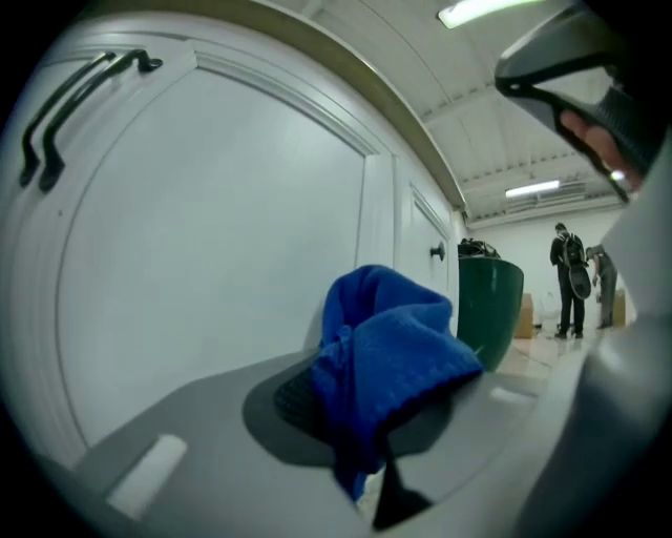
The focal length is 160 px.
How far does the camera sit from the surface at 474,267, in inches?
25 in
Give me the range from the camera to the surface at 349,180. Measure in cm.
14 cm
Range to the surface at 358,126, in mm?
148 mm
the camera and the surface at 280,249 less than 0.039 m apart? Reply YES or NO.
NO
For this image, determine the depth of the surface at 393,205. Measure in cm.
17 cm
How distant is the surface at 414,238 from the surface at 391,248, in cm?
7 cm
